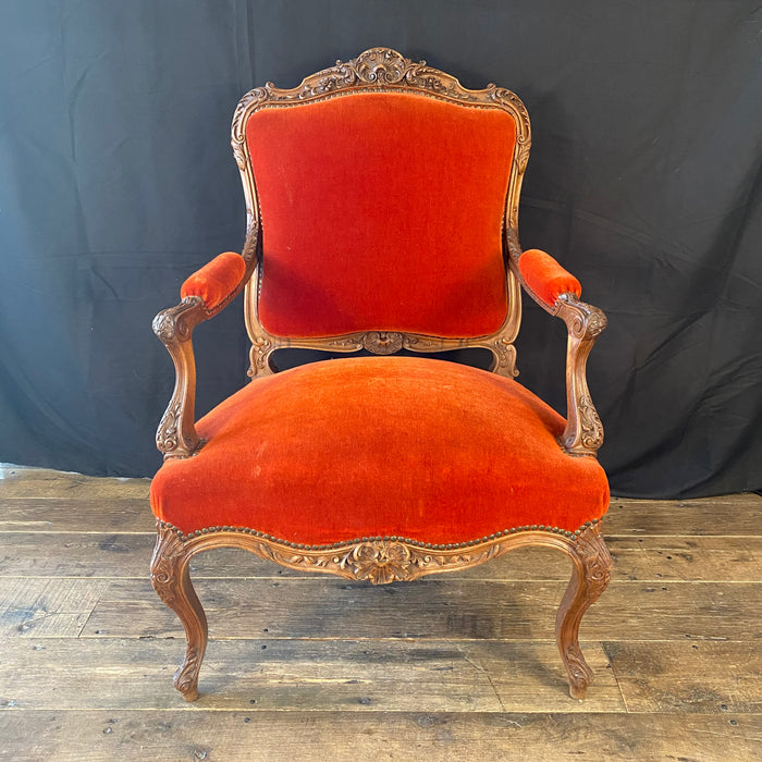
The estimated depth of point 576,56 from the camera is 1.68 m.
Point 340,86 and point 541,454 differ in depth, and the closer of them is point 541,454.
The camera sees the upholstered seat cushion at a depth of 1.20 m.
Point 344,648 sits 1.54 m from the camera.
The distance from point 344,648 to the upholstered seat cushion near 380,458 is 0.52 m.
